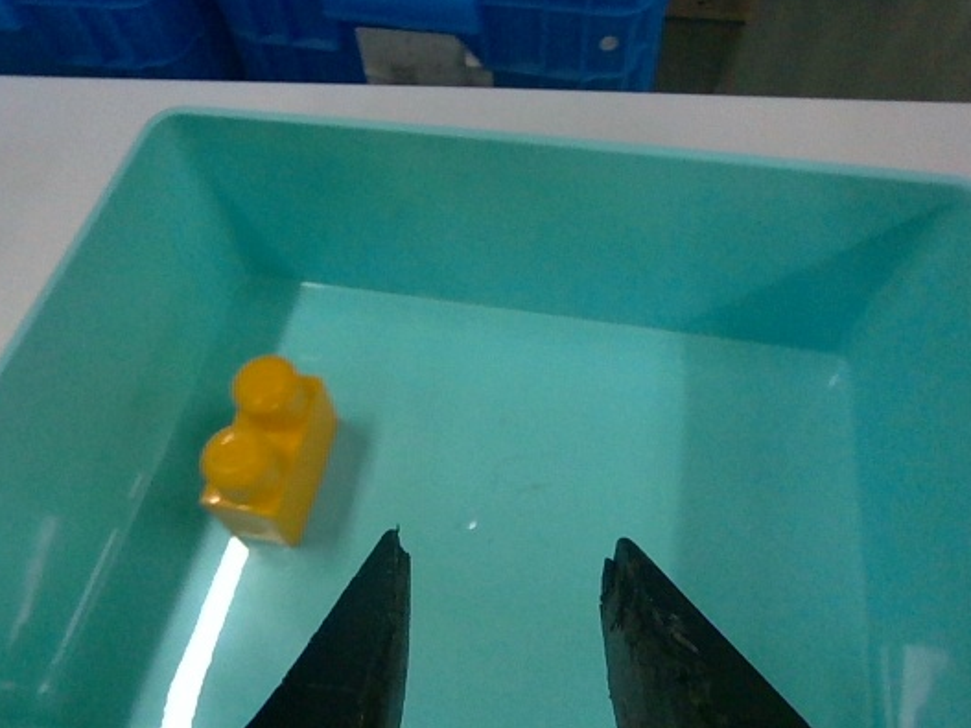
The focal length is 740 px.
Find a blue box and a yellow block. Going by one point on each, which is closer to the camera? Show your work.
Blue box: at (549, 23), depth ≈ 45.3 cm
Yellow block: at (264, 465), depth ≈ 26.0 cm
Compare the depths: 26.0 < 45.3
Closer: yellow block
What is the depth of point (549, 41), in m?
0.47
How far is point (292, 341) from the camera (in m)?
0.35
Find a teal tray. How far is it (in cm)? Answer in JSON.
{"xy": [739, 365], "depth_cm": 32.2}
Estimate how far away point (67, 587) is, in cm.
27.8
